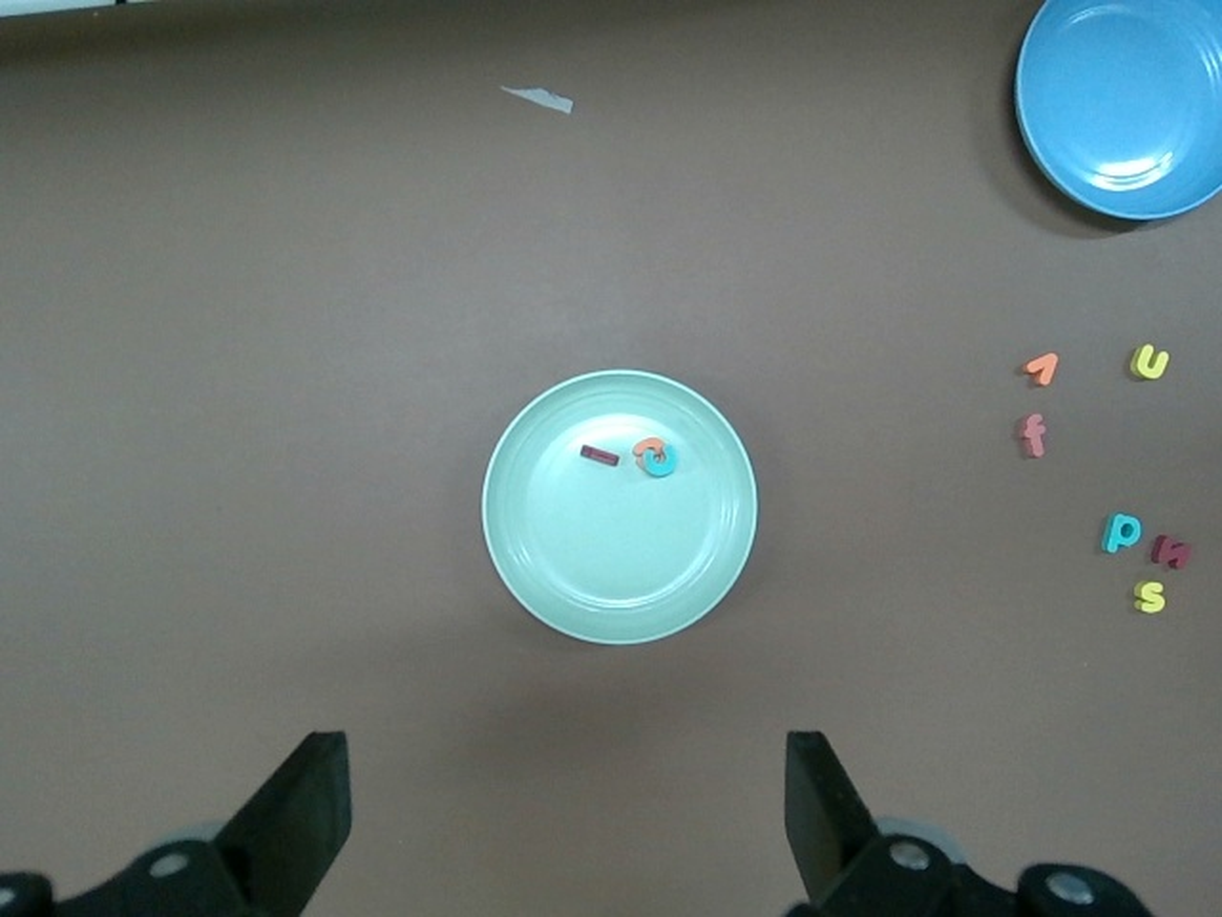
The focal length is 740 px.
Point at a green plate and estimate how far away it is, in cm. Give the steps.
Pixel: (571, 554)
Opposite edges: (482, 507), (757, 507)
Apparent span = 757 − 482 = 275 px
Real span ≈ 19.9 cm
Depth = focal length × real span / apparent span = 740 × 19.9 / 275 = 53.5 cm
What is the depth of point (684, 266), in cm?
55.7
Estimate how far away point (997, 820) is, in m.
0.585
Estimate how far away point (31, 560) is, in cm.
52.7
